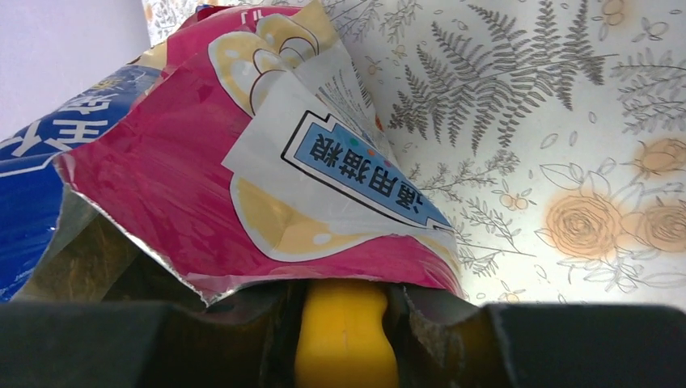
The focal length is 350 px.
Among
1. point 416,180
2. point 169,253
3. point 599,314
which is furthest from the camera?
point 416,180

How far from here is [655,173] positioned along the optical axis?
187 mm

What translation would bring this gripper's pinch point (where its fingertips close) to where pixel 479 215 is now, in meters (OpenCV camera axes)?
(0.102, -0.005, 0.118)

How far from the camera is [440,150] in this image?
0.28 meters

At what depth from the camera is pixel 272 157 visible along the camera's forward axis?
12.1 centimetres

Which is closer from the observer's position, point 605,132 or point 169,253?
point 169,253

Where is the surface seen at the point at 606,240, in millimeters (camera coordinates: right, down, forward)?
(158, 26, 210)

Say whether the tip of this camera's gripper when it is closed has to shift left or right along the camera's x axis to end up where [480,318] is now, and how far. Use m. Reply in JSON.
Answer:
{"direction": "right", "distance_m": 0.016}

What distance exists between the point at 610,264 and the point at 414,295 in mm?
196

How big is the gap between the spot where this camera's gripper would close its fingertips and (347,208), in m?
0.03

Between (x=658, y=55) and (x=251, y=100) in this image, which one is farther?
(x=658, y=55)

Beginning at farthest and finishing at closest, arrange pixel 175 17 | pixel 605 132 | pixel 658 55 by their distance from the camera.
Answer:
pixel 175 17
pixel 605 132
pixel 658 55

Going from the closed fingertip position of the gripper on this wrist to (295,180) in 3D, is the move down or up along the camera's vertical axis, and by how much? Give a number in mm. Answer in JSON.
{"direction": "up", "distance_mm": 24}

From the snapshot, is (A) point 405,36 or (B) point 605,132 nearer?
(B) point 605,132

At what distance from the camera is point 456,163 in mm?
270

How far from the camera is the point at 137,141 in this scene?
4.24 inches

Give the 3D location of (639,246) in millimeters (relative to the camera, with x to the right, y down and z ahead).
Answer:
(169, 28, 199)

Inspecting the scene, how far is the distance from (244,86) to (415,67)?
0.602 ft

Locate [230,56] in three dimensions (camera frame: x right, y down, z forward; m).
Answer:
(-0.045, -0.055, 0.135)

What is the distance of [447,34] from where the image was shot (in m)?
0.25

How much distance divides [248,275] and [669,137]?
0.22 metres

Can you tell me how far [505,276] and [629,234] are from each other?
0.09 metres

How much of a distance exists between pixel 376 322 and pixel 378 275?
1.4cm

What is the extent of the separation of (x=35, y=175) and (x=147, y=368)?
109mm

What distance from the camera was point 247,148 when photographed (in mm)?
120

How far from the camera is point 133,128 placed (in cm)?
11.1

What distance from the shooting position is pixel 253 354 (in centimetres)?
6.1
